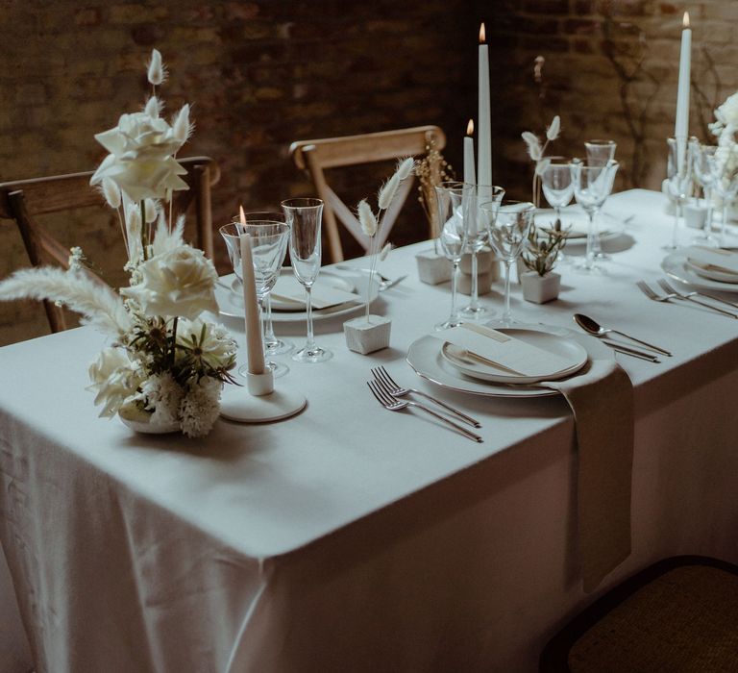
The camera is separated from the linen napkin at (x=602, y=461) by 1907 mm.
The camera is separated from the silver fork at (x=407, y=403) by 1933 mm.
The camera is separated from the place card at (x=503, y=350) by 2028 mm.
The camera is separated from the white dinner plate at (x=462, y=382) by 1968 mm.
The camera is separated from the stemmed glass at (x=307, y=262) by 2078 mm.
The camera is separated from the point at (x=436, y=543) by 1758 mm.
